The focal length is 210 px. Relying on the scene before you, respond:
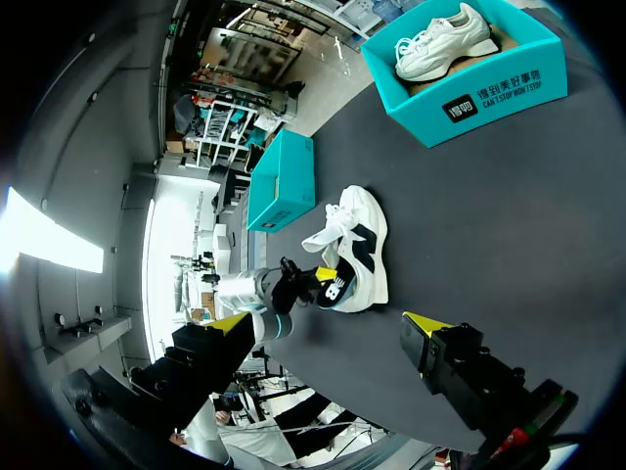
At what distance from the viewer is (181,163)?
3.773 metres

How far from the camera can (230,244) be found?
2035mm

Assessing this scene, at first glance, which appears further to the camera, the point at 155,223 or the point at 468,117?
the point at 155,223

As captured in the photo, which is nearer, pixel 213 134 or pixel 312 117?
pixel 312 117

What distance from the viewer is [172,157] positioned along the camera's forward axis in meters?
3.651

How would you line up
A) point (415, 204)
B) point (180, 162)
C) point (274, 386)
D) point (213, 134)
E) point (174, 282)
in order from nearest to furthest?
1. point (415, 204)
2. point (174, 282)
3. point (274, 386)
4. point (213, 134)
5. point (180, 162)

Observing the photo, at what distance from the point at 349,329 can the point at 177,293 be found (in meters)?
1.550

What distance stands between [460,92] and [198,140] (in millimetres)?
4315

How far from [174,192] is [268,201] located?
4.391 m

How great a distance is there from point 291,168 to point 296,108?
2976 millimetres

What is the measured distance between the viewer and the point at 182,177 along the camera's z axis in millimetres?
3771

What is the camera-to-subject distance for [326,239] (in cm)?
38.7

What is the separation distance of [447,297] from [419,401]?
24.3cm

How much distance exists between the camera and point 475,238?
11.05 inches

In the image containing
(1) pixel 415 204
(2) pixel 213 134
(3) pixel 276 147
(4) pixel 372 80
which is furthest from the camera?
(2) pixel 213 134

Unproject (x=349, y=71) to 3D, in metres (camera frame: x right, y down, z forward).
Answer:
(0.247, -1.987, 1.807)

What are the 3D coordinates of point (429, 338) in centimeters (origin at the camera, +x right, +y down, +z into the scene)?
(4.3, 4.2, 7.3)

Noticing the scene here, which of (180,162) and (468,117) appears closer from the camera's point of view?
(468,117)

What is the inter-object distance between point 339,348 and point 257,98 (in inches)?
137.77

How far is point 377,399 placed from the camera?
0.393m

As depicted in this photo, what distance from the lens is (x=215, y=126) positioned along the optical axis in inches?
113.99

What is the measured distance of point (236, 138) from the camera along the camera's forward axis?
3.385 m

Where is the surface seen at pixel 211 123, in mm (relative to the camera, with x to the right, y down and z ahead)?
(-2077, -2079, 2783)
